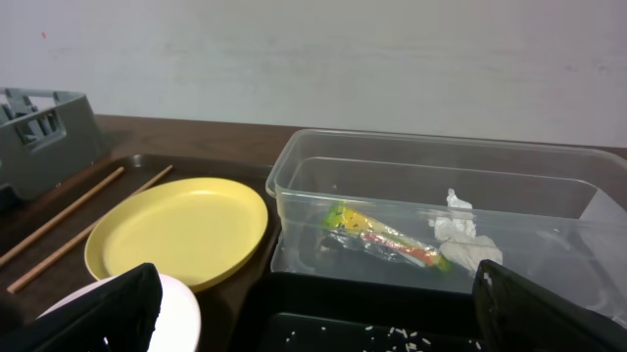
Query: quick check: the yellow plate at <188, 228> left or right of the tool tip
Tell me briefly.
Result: Left, as far as I can tell.
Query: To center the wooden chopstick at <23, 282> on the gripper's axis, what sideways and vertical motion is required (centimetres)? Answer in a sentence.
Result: Go 27.3 cm to the left and 14.5 cm down.
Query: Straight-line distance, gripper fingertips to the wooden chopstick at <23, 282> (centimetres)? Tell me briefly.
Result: Around 34.5 cm, I'd say.
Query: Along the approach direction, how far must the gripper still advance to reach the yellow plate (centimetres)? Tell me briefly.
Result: Around 23.1 cm to go.
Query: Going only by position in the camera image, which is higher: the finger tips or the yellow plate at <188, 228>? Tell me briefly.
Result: The yellow plate at <188, 228> is higher in the camera image.
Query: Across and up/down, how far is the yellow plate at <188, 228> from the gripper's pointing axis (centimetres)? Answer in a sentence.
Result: The sideways and vertical offset from the gripper's axis to the yellow plate at <188, 228> is 14.1 cm to the left and 13.5 cm down.
